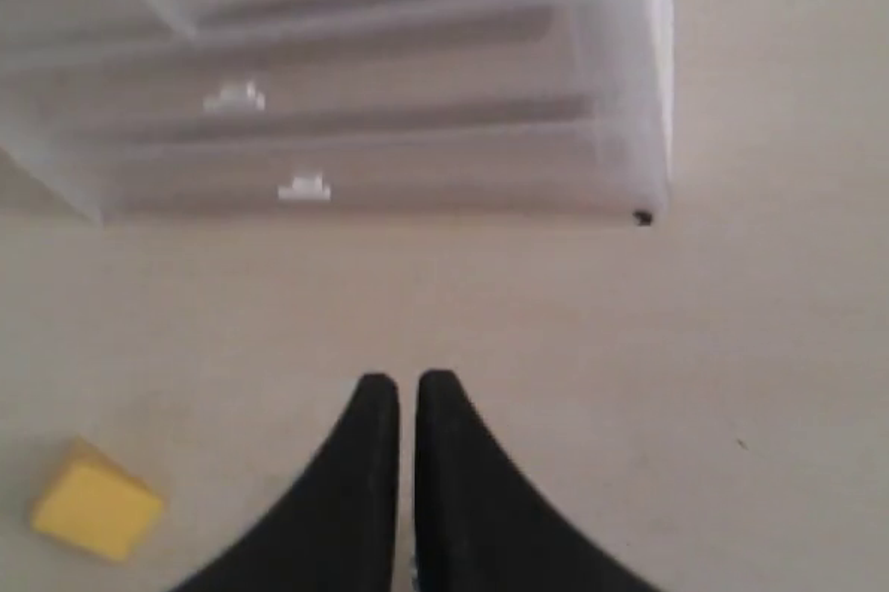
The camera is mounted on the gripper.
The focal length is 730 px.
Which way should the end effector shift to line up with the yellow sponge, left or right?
Left.

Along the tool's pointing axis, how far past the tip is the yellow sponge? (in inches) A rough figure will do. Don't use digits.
Seven inches.

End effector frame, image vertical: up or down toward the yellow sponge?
Down.

